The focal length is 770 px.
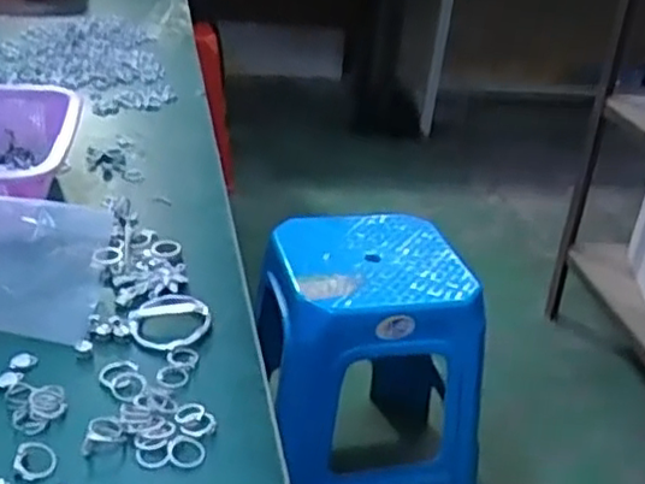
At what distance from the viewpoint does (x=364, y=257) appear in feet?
3.760

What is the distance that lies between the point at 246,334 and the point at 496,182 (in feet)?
7.633

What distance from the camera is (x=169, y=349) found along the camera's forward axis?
556mm

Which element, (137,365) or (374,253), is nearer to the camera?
(137,365)

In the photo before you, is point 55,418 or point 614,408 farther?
point 614,408

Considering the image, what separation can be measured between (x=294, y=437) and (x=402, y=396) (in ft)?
1.281

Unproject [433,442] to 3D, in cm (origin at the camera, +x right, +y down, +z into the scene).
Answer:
(21.6, 38.9, 148.6)

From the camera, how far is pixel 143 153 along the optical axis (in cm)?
85.7

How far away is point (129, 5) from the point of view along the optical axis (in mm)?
1525

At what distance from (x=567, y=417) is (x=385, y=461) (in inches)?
14.04

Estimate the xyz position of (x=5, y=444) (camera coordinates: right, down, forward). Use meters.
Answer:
(-0.191, 0.122, 0.466)

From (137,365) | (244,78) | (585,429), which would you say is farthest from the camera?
(244,78)

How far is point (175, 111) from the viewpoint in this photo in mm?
991

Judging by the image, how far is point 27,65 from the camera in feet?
3.619

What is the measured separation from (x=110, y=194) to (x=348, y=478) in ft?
1.996

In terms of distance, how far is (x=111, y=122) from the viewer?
0.943m

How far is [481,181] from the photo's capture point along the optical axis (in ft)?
9.079

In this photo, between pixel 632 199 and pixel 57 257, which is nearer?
pixel 57 257

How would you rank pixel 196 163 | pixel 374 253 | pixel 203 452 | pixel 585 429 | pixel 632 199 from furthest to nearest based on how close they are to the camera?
pixel 632 199, pixel 585 429, pixel 374 253, pixel 196 163, pixel 203 452

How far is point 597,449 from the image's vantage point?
139.2 centimetres

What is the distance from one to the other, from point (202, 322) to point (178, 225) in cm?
15.7

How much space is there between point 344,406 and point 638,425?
0.558 m

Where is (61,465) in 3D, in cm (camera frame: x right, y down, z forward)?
(-15.3, 13.2, 45.6)
